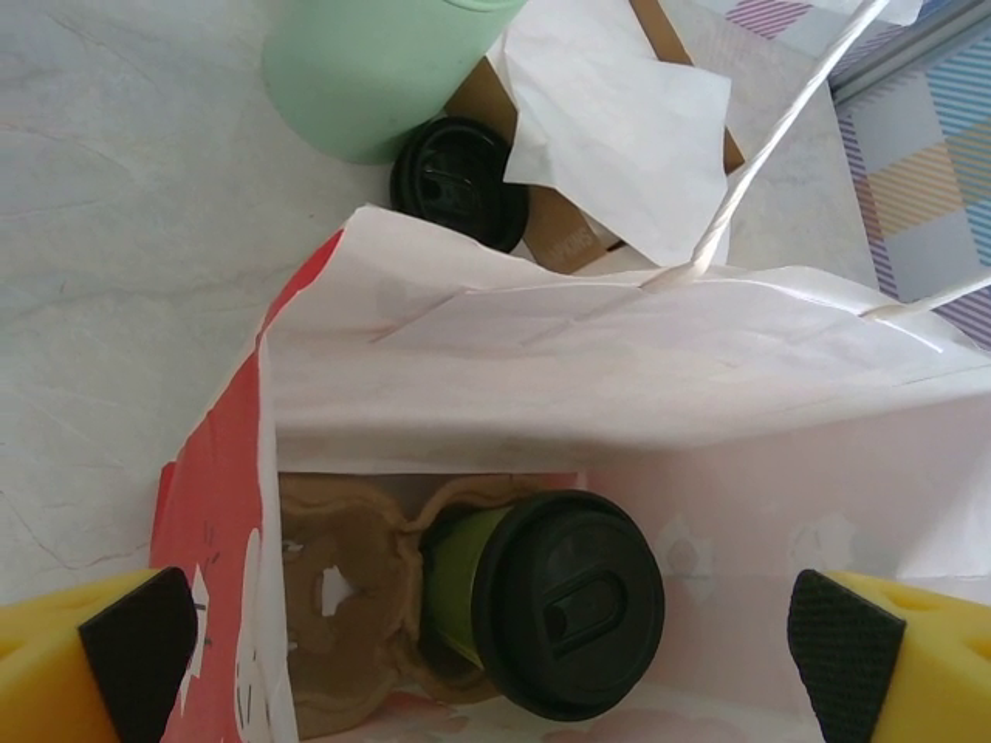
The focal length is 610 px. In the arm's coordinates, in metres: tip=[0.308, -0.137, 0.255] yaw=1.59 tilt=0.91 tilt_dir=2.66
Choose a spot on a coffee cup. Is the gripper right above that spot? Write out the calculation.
Coffee cup: at (550, 606)
Going straight down, the gripper lands at: (221, 581)
Gap right in the picture ≈ 0.099 m
Gap up in the picture ≈ -0.008 m
Picture right, in the arm's axes = (cos(yaw), sin(yaw)) = (cos(1.59), sin(1.59)) = (-0.019, 1.000)
Picture up, in the arm's axes = (-sin(yaw), cos(yaw)) = (-1.000, -0.019)
Move = gap right · picture right + gap up · picture up = 0.099 · (-0.019, 1.000) + (-0.008) · (-1.000, -0.019) = (0.006, 0.099) m
New position = tip + move = (0.308, -0.137) + (0.006, 0.099) = (0.314, -0.038) m
Length of the move = √(0.006² + 0.099²) = 0.099 m
Lined up (within 0.02 m)? 0.099 ≥ 0.02, so no
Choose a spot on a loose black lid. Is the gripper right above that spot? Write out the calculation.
Loose black lid: at (460, 181)
Going straight down, the gripper lands at: (221, 581)
Gap right in the picture ≈ 0.107 m
Gap up in the picture ≈ 0.239 m
Picture right, in the arm's axes = (cos(yaw), sin(yaw)) = (cos(1.59), sin(1.59)) = (-0.019, 1.000)
Picture up, in the arm's axes = (-sin(yaw), cos(yaw)) = (-1.000, -0.019)
Move = gap right · picture right + gap up · picture up = 0.107 · (-0.019, 1.000) + 0.239 · (-1.000, -0.019) = (-0.241, 0.102) m
New position = tip + move = (0.308, -0.137) + (-0.241, 0.102) = (0.067, -0.035) m
Length of the move = √((-0.241)² + 0.102²) = 0.262 m
Lined up (within 0.02 m)? 0.262 ≥ 0.02, so no
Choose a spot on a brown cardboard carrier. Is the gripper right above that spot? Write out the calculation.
Brown cardboard carrier: at (333, 606)
Going straight down, the gripper lands at: (221, 581)
Gap right in the picture ≈ 0.054 m
Gap up in the picture ≈ -0.012 m
Picture right, in the arm's axes = (cos(yaw), sin(yaw)) = (cos(1.59), sin(1.59)) = (-0.019, 1.000)
Picture up, in the arm's axes = (-sin(yaw), cos(yaw)) = (-1.000, -0.019)
Move = gap right · picture right + gap up · picture up = 0.054 · (-0.019, 1.000) + (-0.012) · (-1.000, -0.019) = (0.011, 0.054) m
New position = tip + move = (0.308, -0.137) + (0.011, 0.054) = (0.319, -0.083) m
Length of the move = √(0.011² + 0.054²) = 0.055 m
Lined up (within 0.02 m)? 0.055 ≥ 0.02, so no
